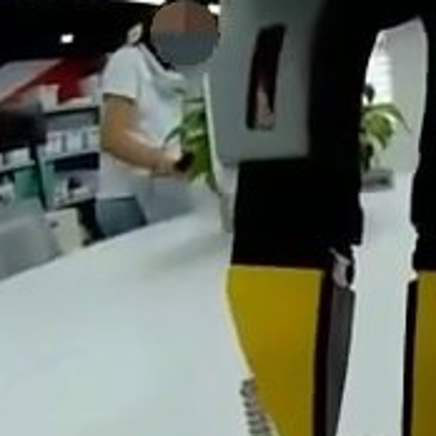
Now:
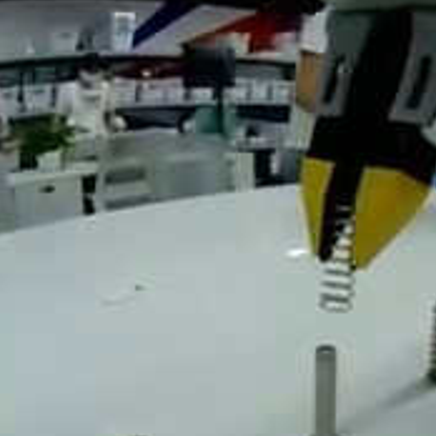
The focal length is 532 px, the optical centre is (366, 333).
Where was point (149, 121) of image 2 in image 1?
out of view
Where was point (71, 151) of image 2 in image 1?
out of view
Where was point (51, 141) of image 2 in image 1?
out of view
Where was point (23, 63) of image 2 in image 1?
out of view
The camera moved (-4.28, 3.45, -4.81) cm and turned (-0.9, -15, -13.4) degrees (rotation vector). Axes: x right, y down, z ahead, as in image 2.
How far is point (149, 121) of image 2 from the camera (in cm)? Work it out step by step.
Same point in image 1: out of view, so can't triangulate
Estimated depth ≈ 471.7 cm
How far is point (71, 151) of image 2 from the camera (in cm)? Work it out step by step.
Same point in image 1: out of view, so can't triangulate
Estimated depth ≈ 298.6 cm
